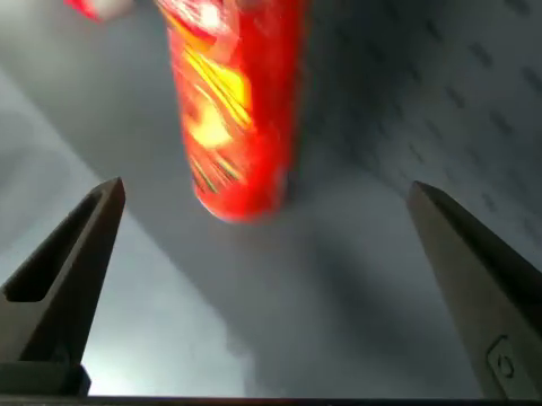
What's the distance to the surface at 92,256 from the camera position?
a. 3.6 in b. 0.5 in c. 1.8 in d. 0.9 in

a. 3.6 in

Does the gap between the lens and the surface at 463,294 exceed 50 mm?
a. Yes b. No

a. Yes

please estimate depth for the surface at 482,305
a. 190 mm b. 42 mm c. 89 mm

c. 89 mm

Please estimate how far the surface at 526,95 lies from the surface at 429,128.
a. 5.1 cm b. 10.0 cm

a. 5.1 cm

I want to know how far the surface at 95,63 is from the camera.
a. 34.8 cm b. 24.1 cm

a. 34.8 cm

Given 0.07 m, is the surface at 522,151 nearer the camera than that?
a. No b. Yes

a. No

